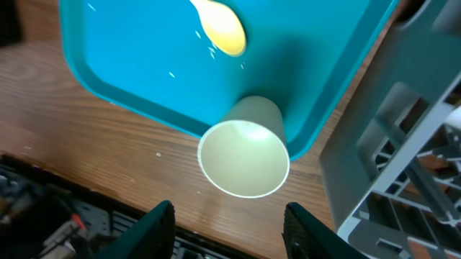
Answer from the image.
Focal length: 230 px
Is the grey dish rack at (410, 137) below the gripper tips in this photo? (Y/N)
N
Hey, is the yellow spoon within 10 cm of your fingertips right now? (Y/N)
N
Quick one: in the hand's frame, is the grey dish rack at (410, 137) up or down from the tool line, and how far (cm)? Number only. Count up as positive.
1.1
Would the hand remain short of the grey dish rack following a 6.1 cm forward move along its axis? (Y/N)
N
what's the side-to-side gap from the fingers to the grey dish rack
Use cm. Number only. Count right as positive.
10.5
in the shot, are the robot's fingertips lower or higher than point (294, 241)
higher
